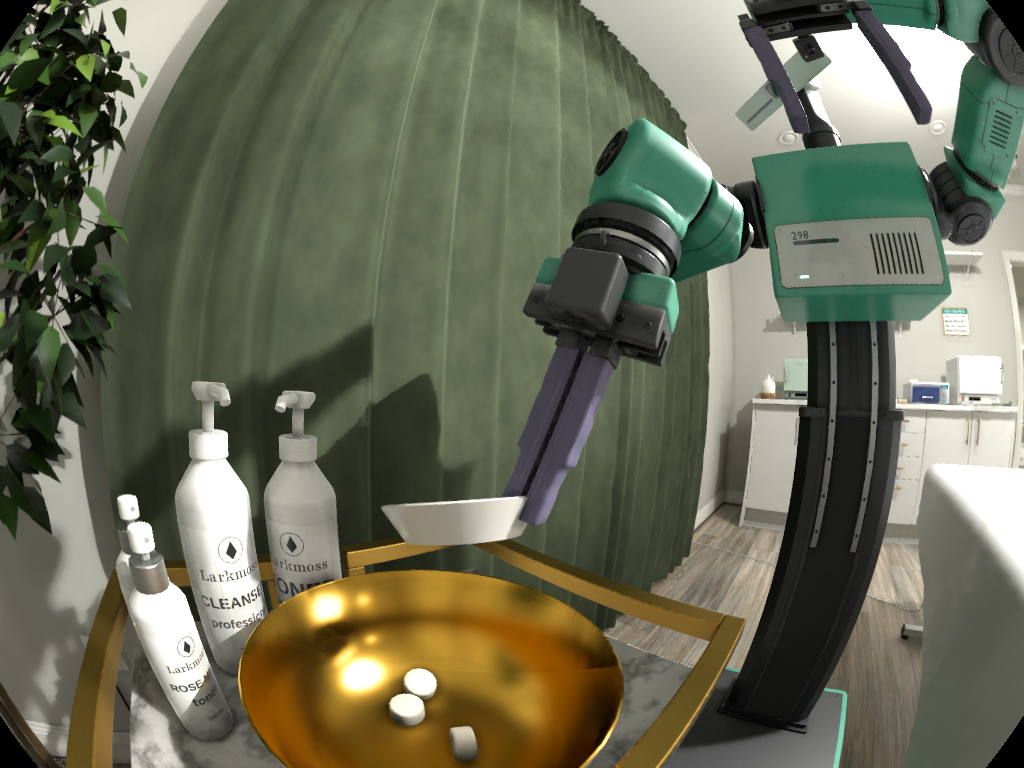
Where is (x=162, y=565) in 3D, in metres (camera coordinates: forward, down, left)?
(0.103, 0.087, 0.168)

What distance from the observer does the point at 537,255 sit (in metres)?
0.801

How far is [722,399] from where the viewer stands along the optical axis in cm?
248.5

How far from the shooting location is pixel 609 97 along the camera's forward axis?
3.600 feet

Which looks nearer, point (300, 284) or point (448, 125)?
point (300, 284)

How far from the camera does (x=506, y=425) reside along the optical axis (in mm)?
781

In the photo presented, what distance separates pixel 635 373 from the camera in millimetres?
1136

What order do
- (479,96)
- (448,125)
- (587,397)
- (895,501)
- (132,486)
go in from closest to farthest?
(587,397) < (132,486) < (448,125) < (479,96) < (895,501)

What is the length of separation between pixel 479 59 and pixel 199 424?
1.006 meters

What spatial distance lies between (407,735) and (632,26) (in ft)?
7.728

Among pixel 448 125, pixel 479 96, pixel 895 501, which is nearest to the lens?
pixel 448 125

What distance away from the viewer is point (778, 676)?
0.395m

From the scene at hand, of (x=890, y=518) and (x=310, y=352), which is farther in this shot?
(x=890, y=518)

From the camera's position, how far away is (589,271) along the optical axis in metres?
0.173

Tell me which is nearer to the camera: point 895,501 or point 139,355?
point 139,355

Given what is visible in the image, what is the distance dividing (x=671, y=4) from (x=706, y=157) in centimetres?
143.2

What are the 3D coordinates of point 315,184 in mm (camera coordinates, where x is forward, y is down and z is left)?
(475, -322, 318)

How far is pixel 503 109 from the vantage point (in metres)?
0.712

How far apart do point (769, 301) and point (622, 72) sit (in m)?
2.200

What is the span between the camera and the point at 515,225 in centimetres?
78.6

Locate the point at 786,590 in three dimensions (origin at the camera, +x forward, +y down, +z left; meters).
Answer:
(0.434, 0.353, -0.469)

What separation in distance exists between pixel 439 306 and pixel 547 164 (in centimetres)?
51.6

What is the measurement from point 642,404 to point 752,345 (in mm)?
2212
